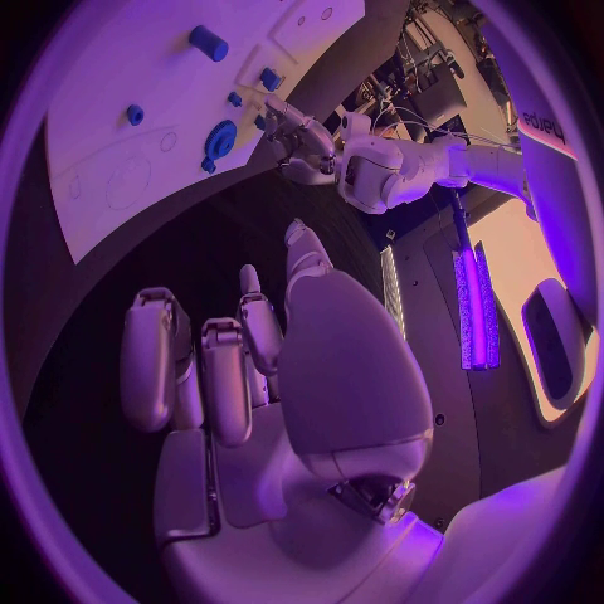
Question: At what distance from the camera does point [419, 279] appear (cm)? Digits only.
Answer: 178.0

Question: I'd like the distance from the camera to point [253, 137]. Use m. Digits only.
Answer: 0.306

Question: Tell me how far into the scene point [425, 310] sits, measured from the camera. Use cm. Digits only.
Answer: 152.4

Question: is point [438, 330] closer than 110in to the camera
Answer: Yes

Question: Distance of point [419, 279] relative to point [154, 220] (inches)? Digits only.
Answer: 92.9

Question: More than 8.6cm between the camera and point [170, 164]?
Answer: Yes

